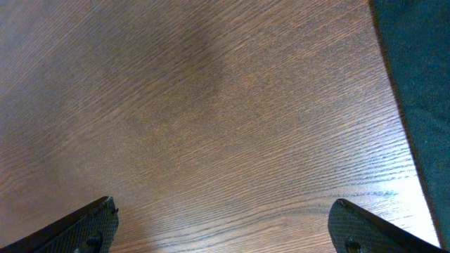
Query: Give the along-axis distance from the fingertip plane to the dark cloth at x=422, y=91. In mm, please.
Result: Around 90 mm
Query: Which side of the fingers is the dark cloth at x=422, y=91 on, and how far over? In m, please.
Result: 0.145 m to the right
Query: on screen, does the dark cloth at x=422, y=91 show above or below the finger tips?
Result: Above
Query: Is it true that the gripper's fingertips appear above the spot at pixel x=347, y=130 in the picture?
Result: No
